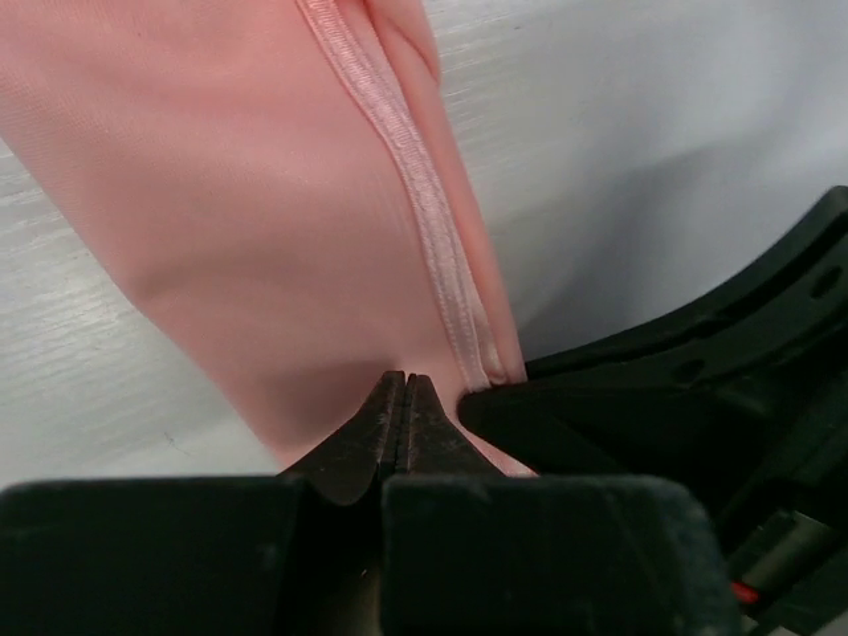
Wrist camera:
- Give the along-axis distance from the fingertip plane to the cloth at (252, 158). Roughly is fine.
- 1 in
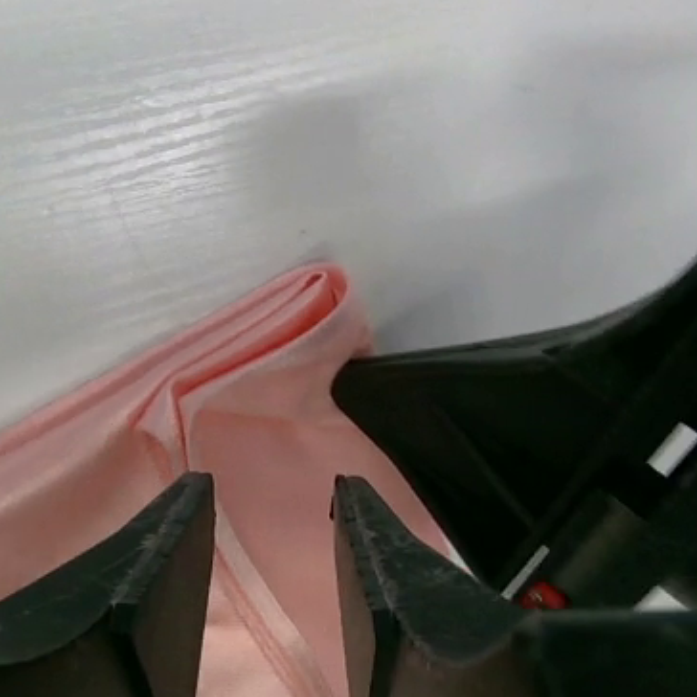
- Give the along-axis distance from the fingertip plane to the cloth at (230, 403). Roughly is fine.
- 2 in
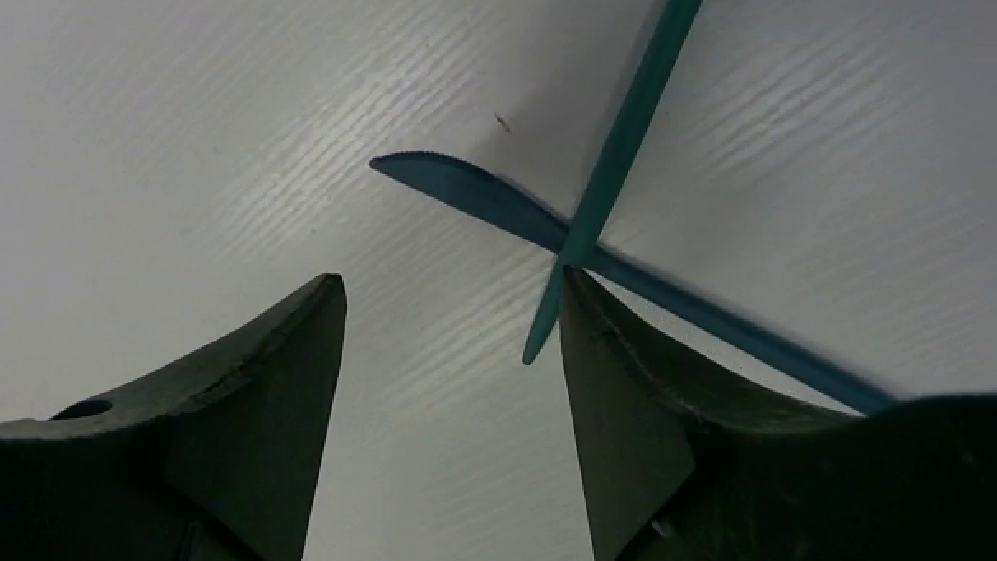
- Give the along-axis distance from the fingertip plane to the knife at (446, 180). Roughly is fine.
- 2 in
